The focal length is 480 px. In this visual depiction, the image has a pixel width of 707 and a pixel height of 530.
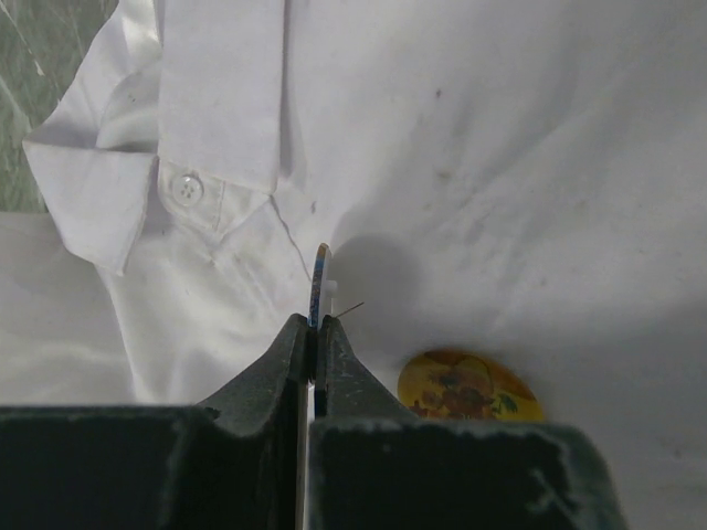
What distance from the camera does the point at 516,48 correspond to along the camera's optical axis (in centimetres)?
12.0

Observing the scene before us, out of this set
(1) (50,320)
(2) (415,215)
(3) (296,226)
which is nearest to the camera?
(2) (415,215)

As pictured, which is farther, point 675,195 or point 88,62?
point 88,62

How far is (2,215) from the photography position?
0.210 meters

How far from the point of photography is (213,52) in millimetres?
167

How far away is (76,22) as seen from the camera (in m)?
0.228

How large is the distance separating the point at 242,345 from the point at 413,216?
0.292ft

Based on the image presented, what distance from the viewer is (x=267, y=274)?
7.42 inches

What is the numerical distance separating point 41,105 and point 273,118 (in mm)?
171

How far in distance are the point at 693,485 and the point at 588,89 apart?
0.094 metres

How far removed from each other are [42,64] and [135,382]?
0.595 feet

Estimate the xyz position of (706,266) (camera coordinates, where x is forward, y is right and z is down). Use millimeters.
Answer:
(102, 74, 0)

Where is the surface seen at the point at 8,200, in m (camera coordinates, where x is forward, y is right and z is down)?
(0.290, -0.217, -0.041)

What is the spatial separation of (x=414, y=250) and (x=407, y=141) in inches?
1.34

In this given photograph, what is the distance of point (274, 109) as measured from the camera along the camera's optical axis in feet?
0.551

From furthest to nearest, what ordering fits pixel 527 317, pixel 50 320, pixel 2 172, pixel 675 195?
1. pixel 2 172
2. pixel 50 320
3. pixel 527 317
4. pixel 675 195

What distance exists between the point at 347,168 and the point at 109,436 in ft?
0.459

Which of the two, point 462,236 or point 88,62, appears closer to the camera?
point 462,236

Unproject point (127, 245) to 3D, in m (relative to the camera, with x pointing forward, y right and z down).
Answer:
(0.186, -0.090, -0.008)

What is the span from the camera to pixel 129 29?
200 millimetres

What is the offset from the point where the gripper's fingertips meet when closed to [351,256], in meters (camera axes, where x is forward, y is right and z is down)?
(0.016, 0.010, -0.021)

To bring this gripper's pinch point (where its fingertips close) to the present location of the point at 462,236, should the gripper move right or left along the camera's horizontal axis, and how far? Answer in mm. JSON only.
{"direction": "right", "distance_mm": 43}

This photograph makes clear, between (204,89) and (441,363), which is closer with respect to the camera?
(441,363)

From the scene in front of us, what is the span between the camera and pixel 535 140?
4.78 inches

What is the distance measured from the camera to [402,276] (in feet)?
0.502

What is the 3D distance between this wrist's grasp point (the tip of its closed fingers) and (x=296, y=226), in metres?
0.045

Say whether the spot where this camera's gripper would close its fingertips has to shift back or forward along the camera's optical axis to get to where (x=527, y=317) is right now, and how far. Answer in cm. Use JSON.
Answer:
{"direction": "back", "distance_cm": 1.8}
